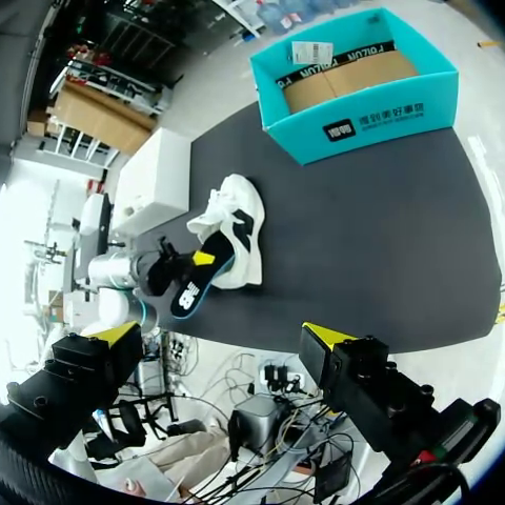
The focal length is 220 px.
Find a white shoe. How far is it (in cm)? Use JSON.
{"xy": [236, 213], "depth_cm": 49.8}
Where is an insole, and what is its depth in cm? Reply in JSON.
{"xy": [215, 257], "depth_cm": 46.2}
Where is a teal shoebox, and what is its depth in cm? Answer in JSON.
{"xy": [324, 107], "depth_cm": 28.1}
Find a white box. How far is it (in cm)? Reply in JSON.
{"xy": [165, 160], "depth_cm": 69.1}
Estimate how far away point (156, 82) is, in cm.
292.9
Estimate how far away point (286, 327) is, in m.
0.443
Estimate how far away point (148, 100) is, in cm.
302.0
